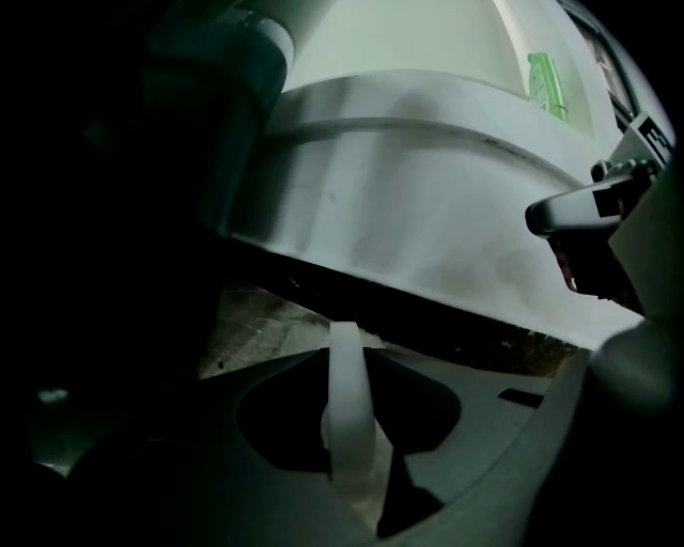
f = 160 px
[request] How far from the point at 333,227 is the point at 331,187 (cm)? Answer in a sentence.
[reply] distance from the point at 331,187 to the point at 333,227 is roughly 6.6cm
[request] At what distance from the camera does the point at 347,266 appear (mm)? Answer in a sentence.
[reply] The range from the camera to the point at 347,266 is 270mm.
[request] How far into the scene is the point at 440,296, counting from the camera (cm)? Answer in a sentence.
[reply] The z-distance from the camera to the point at 440,296 is 21.7cm.
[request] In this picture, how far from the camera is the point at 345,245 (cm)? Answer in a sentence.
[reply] The z-distance from the camera to the point at 345,245 is 26.3cm.
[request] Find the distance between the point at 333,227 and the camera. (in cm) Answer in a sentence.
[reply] Looking through the camera, the point at 333,227 is about 26.4cm away.
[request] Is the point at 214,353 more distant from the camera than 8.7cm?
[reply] yep
